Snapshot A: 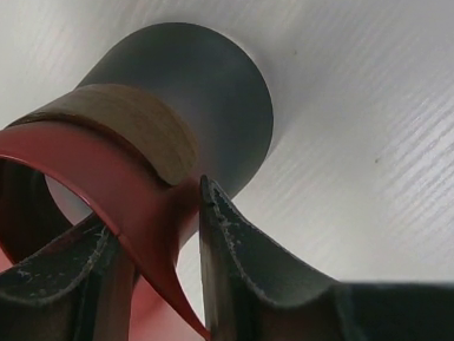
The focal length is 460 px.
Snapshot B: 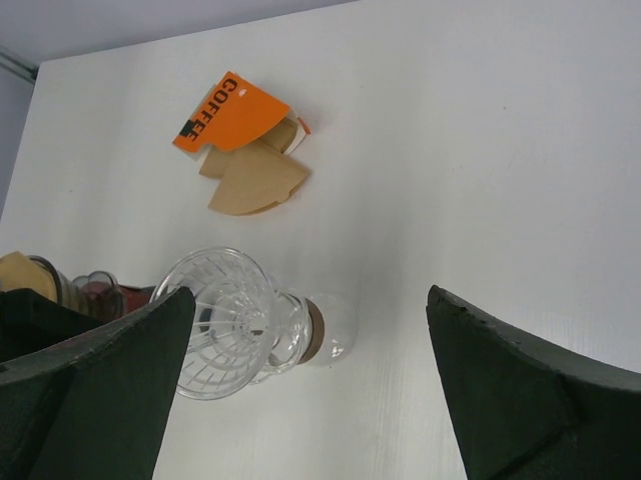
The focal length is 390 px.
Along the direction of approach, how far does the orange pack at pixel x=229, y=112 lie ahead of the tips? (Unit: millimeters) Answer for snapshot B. Estimated 378 millimeters.
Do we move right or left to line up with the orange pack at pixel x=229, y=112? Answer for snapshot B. Easy: left.
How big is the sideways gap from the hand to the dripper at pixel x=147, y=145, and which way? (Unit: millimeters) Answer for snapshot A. Roughly 5 millimeters left.
